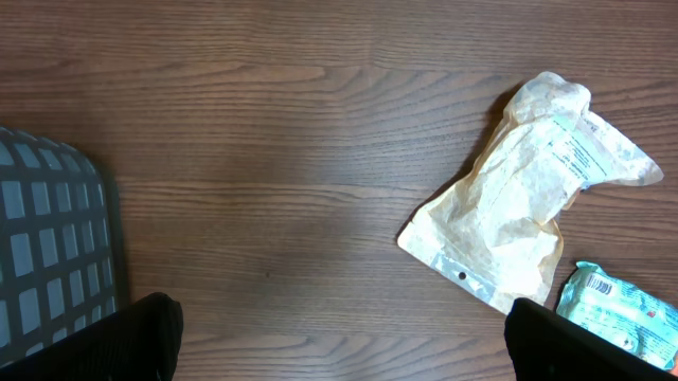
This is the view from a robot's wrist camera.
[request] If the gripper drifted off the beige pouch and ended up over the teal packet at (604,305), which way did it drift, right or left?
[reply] right
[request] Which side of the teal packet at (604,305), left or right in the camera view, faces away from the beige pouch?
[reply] right
